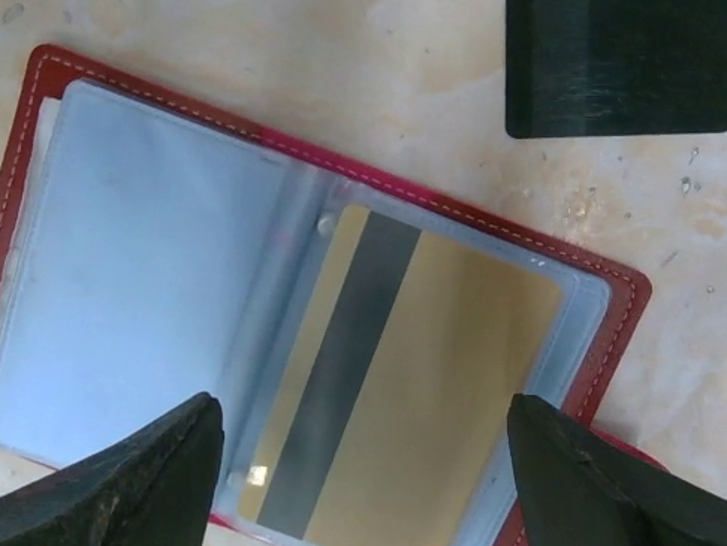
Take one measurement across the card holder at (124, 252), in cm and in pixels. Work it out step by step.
Real span ~ 9.5 cm
Edge pixels: (214, 505), (347, 157)
Span in pixels = sqrt((347 - 214)**2 + (505 - 157)**2) = 373 px
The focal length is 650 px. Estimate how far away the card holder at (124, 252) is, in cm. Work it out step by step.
Depth = focal length * real span / span in pixels = 650 * 9.5 / 373 = 16.6 cm
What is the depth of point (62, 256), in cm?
15.6
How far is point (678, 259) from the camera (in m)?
0.16
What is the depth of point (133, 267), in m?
0.16
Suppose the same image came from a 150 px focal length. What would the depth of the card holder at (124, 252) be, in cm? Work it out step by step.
Depth = focal length * real span / span in pixels = 150 * 9.5 / 373 = 3.8 cm
